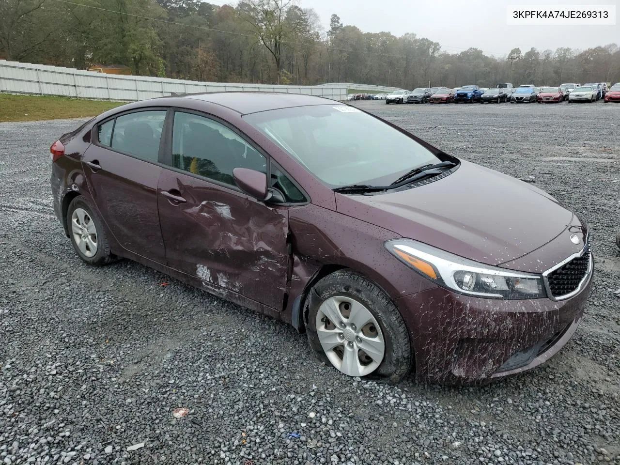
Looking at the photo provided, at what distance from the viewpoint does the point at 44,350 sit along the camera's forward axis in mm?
3186

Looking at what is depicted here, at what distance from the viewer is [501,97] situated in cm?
4222

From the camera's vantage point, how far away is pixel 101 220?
425 cm

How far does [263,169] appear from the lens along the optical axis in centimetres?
308

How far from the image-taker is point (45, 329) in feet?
11.4

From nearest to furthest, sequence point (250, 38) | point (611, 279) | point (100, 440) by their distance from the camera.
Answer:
1. point (100, 440)
2. point (611, 279)
3. point (250, 38)

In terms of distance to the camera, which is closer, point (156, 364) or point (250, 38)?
point (156, 364)

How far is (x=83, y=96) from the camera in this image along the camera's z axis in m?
33.6

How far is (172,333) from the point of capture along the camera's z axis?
341cm

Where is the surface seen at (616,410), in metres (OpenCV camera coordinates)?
(1.63, 0.94, 2.50)

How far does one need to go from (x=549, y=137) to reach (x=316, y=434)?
1401 centimetres

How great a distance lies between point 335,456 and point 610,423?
1.42 metres

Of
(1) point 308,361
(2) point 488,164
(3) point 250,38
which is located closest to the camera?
(1) point 308,361

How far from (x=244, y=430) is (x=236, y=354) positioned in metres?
0.73

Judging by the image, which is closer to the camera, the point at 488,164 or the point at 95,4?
the point at 488,164

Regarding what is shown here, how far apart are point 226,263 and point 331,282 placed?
900 millimetres

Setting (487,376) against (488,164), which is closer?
(487,376)

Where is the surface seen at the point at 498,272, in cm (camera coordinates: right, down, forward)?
(96, 20, 239)

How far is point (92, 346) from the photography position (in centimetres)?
325

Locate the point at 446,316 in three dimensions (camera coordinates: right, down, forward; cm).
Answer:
(69, 42, 239)

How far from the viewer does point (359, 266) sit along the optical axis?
8.55 ft

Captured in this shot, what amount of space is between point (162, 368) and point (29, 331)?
1.21 meters

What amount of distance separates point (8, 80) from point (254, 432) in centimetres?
3409
